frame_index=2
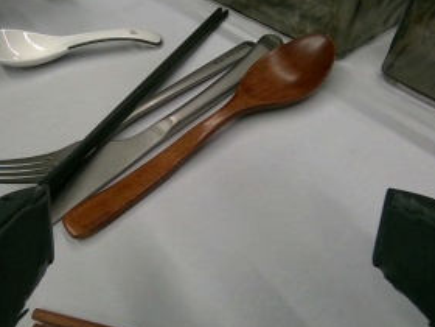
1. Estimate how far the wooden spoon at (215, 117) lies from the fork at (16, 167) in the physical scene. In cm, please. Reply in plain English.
They're about 11.4 cm apart.
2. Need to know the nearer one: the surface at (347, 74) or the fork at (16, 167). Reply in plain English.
The nearer one is the fork at (16, 167).
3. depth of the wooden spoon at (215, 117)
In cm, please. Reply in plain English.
18.2 cm from the camera.
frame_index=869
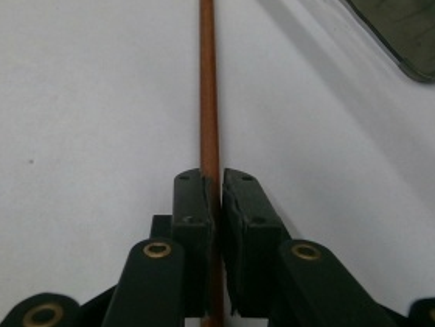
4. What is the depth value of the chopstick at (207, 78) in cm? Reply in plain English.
The chopstick at (207, 78) sits about 12.8 cm away.
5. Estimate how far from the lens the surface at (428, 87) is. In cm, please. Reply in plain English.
Roughly 14.2 cm from the viewpoint.
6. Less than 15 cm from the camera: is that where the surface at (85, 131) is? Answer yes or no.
yes
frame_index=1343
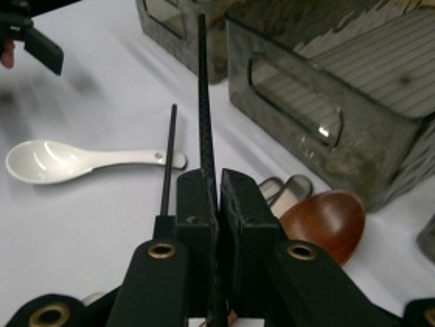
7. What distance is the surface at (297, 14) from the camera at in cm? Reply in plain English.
Close to 29.1 cm.
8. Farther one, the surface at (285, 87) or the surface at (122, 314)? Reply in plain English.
That would be the surface at (285, 87).
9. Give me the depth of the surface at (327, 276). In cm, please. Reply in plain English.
6.2 cm, roughly.
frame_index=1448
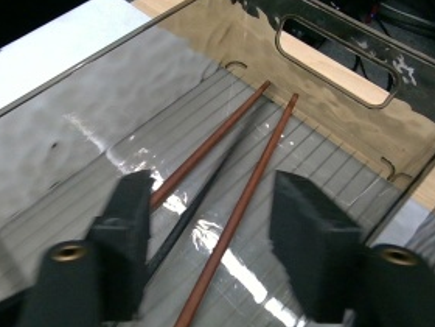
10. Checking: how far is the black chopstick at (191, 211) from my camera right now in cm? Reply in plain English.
21.0 cm or so.
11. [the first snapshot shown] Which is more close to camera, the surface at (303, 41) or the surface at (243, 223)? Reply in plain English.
The surface at (243, 223) is closer to the camera.
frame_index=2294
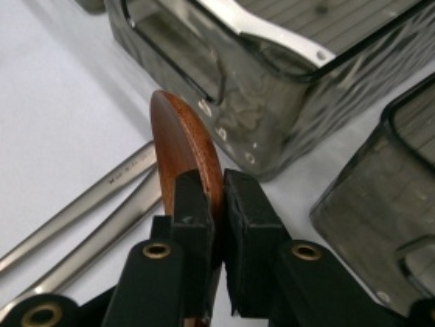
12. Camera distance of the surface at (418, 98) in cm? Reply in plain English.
Around 12.3 cm.
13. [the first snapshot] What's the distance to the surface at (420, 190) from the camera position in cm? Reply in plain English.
I'd estimate 16.2 cm.
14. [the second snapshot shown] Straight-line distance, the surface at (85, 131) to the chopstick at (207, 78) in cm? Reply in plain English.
About 4.9 cm apart.
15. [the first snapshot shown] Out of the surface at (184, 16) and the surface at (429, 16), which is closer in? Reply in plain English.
The surface at (429, 16) is closer to the camera.
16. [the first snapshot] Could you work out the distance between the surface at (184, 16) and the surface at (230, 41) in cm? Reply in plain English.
Around 5.9 cm.
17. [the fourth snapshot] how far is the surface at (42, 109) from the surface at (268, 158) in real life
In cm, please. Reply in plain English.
Around 14.2 cm.
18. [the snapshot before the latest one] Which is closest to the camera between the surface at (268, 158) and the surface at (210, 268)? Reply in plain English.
Should be the surface at (210, 268).
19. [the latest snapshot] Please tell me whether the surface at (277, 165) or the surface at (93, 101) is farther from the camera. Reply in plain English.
It would be the surface at (93, 101).
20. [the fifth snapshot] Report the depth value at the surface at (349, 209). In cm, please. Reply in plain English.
The surface at (349, 209) sits about 13.7 cm away.
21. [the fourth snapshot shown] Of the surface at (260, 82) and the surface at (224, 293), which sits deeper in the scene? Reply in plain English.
The more distant is the surface at (260, 82).
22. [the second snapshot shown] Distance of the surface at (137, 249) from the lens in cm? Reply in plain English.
6.7 cm or so.
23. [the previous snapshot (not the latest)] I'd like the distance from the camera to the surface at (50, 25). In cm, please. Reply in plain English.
Roughly 29.5 cm.
